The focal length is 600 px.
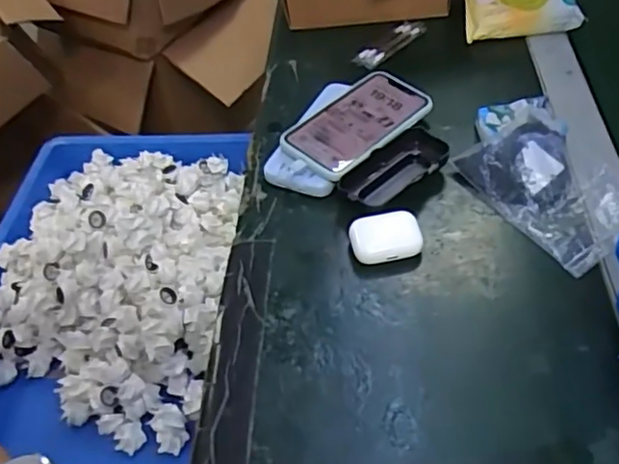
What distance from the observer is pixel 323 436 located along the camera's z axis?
40.5 centimetres

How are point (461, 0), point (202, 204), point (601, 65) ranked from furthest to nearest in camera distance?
point (601, 65)
point (202, 204)
point (461, 0)

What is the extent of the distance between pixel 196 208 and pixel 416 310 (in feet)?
1.469

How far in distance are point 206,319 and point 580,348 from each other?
0.419 meters

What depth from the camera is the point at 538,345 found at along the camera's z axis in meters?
0.433

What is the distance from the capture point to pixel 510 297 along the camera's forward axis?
465 millimetres

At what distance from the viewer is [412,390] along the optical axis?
42.0 cm

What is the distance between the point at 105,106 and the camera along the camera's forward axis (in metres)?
1.515

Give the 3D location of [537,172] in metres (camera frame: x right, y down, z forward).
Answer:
(0.208, -0.054, 0.535)

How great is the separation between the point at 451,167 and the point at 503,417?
0.243 meters

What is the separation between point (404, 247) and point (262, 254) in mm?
122

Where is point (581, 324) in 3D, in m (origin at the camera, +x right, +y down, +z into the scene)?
(0.207, 0.071, 0.443)

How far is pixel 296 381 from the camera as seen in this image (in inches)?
17.16

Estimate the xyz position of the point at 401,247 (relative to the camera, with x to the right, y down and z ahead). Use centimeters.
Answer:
(7.7, 1.3, 49.1)

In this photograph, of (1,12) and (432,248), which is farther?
(1,12)

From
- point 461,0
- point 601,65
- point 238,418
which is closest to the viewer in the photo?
point 238,418

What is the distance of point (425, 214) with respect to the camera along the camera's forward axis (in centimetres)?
53.2

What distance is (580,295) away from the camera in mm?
462

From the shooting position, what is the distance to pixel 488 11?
27.55 inches

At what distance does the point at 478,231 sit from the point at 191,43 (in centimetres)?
114.4

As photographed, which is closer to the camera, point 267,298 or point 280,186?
point 267,298

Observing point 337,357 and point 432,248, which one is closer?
point 337,357

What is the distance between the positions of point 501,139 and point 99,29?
40.76 inches
